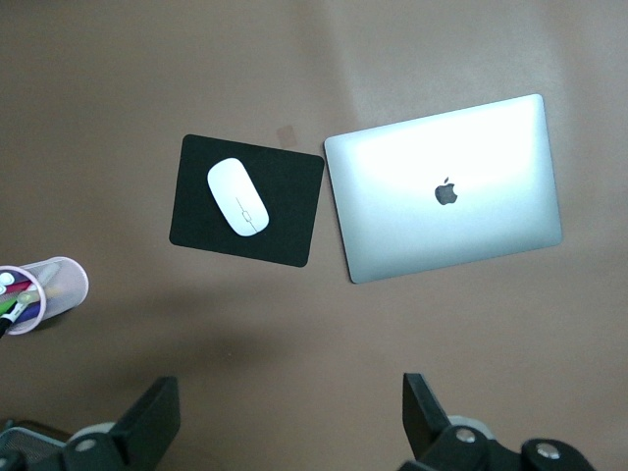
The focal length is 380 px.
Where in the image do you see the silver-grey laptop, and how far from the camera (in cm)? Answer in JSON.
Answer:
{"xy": [446, 187], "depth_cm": 52.9}

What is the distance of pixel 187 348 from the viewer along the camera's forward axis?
57.4 centimetres

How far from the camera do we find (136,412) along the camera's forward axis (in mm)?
121

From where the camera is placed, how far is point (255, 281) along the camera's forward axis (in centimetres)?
55.9

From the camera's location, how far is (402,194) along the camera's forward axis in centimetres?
53.2

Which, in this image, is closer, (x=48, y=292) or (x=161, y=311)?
(x=48, y=292)

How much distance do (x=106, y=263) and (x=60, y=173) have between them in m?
0.15

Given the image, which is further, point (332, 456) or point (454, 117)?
point (332, 456)

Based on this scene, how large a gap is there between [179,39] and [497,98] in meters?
0.45

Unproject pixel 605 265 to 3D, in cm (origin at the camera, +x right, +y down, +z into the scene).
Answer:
(41.1, 3.7, 53.6)

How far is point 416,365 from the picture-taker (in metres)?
0.56

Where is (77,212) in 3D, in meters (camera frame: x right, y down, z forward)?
(-0.356, -0.040, 0.559)

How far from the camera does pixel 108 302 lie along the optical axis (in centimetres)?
57.2

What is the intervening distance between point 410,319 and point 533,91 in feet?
1.18

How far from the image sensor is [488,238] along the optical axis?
1.753 ft

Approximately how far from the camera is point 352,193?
534 mm

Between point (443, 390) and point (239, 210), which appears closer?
point (239, 210)

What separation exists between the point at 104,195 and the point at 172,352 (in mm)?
255
